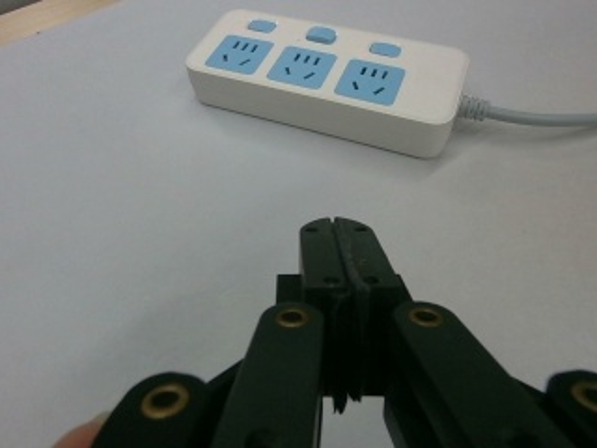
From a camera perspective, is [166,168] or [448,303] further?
[166,168]

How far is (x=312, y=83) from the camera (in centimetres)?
23.6

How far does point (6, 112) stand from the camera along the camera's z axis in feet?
0.919

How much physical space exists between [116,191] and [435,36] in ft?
0.831

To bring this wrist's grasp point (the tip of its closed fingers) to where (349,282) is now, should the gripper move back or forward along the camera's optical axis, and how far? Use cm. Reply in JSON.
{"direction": "back", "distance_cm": 2.9}

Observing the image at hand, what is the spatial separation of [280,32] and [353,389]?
0.244 meters

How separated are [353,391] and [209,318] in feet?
0.406

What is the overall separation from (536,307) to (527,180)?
7.8 cm

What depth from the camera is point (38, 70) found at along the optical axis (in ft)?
1.001

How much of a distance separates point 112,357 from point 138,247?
0.189 feet

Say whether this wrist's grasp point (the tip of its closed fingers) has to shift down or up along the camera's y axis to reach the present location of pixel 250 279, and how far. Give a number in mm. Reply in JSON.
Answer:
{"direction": "down", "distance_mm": 20}

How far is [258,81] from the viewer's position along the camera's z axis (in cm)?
23.9

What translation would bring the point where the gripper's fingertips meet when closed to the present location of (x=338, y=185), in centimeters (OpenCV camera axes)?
(1.3, -2.9, 11.9)

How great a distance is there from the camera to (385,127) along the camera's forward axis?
0.751 feet

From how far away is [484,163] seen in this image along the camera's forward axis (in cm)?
23.7

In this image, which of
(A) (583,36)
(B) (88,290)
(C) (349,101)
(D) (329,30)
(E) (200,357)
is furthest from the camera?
(A) (583,36)

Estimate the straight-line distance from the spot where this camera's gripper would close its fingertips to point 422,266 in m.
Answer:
0.104

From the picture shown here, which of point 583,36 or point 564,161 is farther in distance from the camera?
point 583,36

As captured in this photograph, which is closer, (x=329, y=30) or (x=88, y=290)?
(x=88, y=290)

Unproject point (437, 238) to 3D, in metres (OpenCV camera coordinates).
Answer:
(0.072, 0.007, 0.211)

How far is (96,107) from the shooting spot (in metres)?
0.278

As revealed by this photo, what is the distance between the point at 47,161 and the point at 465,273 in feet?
0.832

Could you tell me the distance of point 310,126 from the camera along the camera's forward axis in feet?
0.819

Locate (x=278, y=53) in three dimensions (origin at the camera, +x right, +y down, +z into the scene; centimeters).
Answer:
(-1.2, -10.7, 25.2)

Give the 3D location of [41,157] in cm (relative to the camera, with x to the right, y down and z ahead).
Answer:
(-16.2, -4.2, 25.5)

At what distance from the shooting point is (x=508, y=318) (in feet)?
0.609

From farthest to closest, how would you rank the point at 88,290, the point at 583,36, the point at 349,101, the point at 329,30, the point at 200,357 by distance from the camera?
the point at 583,36 → the point at 329,30 → the point at 349,101 → the point at 88,290 → the point at 200,357
